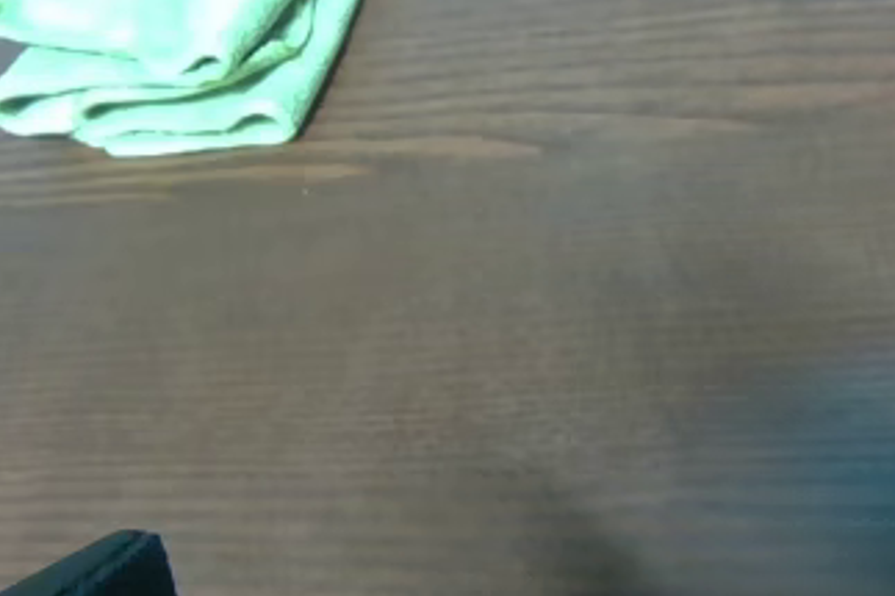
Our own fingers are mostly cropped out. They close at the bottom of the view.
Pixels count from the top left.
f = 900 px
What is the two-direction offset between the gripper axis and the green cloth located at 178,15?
left 15.8 cm; up 0.5 cm

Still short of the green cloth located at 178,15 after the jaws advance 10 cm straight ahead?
yep

